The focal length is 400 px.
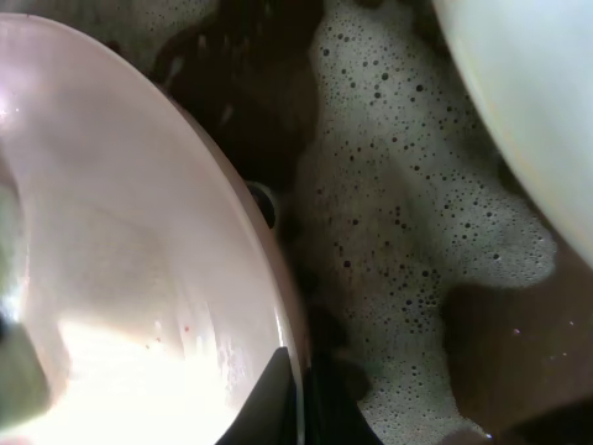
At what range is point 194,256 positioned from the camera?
112mm

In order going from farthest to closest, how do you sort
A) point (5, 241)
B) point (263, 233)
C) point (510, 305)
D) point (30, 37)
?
point (5, 241), point (30, 37), point (263, 233), point (510, 305)

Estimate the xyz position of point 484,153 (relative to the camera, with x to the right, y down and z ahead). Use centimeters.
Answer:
(3.7, -1.3, 7.7)

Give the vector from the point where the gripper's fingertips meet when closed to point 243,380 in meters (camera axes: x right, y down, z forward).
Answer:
(-0.015, 0.010, 0.017)

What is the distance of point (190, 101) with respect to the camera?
0.106m

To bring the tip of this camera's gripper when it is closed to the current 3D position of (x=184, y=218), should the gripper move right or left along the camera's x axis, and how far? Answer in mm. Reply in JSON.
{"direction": "left", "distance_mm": 32}

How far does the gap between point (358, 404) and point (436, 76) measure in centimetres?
7.8

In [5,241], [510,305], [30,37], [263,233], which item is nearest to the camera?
[510,305]

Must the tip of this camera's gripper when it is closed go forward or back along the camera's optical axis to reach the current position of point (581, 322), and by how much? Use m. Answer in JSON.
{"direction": "back", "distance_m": 0.020}

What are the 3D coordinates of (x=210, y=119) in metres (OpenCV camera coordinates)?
(-0.022, -0.027, 0.104)

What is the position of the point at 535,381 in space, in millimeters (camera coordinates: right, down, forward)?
(49, 32, 80)

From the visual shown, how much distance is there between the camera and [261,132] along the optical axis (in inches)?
3.87

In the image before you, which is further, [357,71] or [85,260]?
[85,260]

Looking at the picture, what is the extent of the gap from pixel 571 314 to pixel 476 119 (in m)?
0.042

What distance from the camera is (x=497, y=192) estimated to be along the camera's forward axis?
3.06 inches

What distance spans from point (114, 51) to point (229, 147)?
1.88 inches

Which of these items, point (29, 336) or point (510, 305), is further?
point (29, 336)

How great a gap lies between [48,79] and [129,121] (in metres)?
0.036

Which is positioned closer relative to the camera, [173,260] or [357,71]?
[357,71]

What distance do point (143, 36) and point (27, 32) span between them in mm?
43

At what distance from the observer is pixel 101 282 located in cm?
13.3

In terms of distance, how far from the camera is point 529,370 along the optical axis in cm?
8.0

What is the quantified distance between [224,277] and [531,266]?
0.239 ft

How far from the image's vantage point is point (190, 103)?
0.106m

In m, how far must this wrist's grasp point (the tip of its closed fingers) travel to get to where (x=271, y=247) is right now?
0.030

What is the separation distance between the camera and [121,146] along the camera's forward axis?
0.386 ft

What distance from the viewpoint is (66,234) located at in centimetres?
13.8
